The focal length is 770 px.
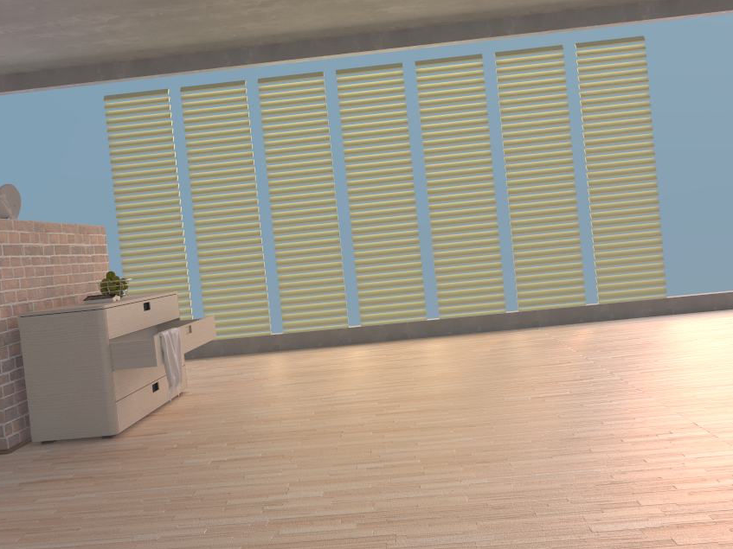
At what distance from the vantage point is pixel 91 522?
2333mm

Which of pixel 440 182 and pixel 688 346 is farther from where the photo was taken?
pixel 440 182

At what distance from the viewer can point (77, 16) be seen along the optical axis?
5071 mm

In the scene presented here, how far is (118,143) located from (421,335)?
9.65 ft

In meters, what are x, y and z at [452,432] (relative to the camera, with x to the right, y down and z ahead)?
(0.34, 0.62, 3.00)

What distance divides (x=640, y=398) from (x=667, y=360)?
0.95m

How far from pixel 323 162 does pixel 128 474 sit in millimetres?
3779

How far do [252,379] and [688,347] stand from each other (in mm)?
2631

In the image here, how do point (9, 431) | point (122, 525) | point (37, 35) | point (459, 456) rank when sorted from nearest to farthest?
point (122, 525), point (459, 456), point (9, 431), point (37, 35)

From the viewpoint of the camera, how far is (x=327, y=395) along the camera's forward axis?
406 cm

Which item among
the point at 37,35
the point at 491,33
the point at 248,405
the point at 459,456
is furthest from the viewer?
the point at 491,33

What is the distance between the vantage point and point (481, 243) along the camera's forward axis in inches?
243

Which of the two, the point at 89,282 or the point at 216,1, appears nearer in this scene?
the point at 89,282

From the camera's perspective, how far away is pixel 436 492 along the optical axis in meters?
2.30

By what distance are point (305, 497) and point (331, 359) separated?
10.1 ft

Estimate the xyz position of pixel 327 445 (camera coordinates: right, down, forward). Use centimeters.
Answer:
(-15, 67, 299)

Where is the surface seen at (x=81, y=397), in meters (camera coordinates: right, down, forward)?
(-1.30, 0.56, 3.50)

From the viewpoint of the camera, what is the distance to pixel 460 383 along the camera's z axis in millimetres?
4034

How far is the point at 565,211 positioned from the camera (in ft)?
20.1

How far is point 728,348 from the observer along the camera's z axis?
14.1 feet

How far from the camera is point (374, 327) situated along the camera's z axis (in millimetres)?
6208

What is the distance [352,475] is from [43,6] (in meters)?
3.82

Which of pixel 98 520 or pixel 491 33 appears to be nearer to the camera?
pixel 98 520
